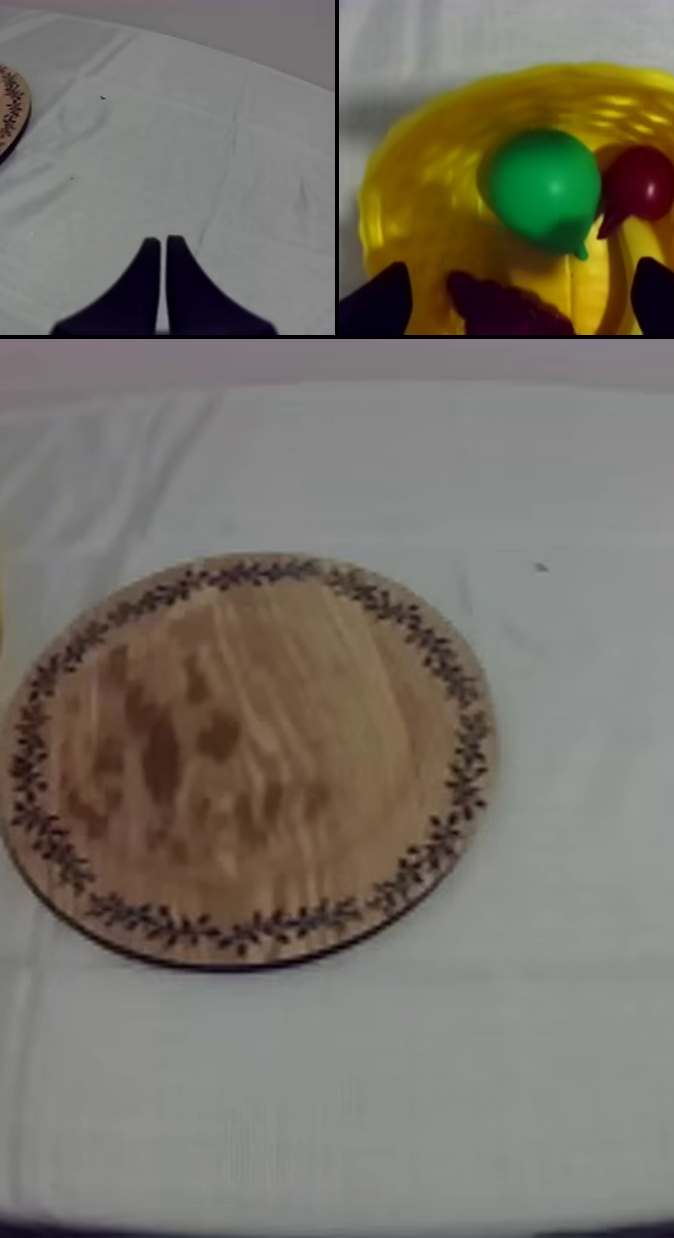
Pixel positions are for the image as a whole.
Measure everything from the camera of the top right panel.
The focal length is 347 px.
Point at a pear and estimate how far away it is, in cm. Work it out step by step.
Pixel: (546, 187)
Endpoints: (528, 241), (555, 130)
Apparent size = √((555 − 528)² + (241 − 130)²) = 114 px
Actual size ≈ 6.7 cm
Depth = focal length × actual size / apparent size = 347 × 6.7 / 114 = 20.4 cm
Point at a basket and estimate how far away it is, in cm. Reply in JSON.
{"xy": [572, 75], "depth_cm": 14.7}
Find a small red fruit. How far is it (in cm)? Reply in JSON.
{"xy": [641, 183], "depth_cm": 20.6}
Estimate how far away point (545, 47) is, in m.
0.248
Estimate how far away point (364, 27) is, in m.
0.270
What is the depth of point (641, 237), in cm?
22.6
